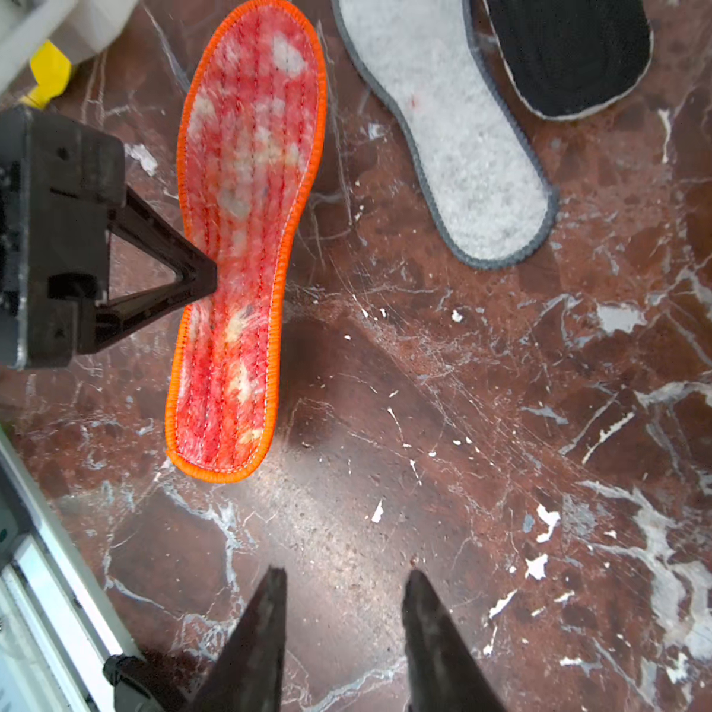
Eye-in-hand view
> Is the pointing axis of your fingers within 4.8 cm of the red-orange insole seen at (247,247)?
nope
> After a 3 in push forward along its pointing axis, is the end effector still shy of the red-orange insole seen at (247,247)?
yep
